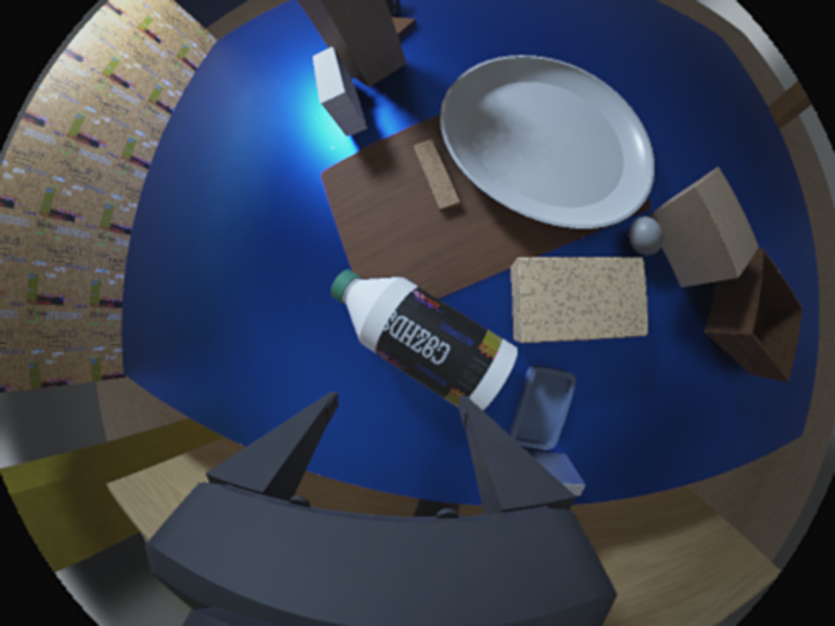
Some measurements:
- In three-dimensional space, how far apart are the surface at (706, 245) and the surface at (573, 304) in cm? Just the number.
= 16.3
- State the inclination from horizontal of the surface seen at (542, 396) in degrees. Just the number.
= 0
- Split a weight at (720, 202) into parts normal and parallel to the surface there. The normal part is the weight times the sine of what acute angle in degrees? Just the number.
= 90
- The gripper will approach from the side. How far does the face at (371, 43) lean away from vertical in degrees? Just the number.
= 0
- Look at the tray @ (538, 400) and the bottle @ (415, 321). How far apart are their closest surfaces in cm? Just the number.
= 2.9
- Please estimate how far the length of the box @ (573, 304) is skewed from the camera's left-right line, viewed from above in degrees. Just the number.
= 2
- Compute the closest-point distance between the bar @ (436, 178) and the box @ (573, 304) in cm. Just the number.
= 8.2
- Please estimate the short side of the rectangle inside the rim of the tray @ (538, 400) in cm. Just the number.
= 4.0
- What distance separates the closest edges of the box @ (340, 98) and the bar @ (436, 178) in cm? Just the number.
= 7.9
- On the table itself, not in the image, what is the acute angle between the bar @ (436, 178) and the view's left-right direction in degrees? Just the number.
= 72
